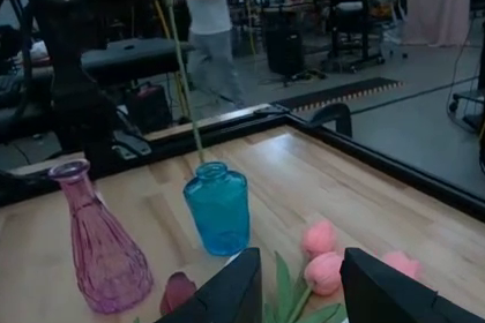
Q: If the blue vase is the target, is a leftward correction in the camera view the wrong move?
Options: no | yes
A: no
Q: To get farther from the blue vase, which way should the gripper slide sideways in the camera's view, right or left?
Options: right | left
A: right
